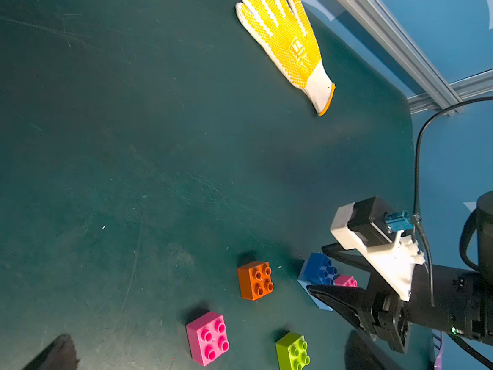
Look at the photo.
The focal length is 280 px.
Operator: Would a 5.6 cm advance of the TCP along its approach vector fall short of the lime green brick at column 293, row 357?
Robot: Yes
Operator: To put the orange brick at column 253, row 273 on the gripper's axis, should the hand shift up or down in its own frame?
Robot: For pointing at the orange brick at column 253, row 273, the required vertical shift in the gripper's own frame is down.
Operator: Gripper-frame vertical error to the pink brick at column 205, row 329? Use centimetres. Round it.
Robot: The gripper's vertical error to the pink brick at column 205, row 329, expressed in its own frame, is 15 cm down.
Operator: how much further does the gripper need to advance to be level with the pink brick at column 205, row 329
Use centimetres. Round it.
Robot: Close to 10 cm.
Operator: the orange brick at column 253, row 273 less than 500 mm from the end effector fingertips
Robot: Yes
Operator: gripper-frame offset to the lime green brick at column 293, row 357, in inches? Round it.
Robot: Move the gripper 4 in to the right, 10 in down and 5 in forward.
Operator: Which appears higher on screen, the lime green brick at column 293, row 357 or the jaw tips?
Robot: The jaw tips are higher in the frame.
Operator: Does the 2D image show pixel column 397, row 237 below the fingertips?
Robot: No.
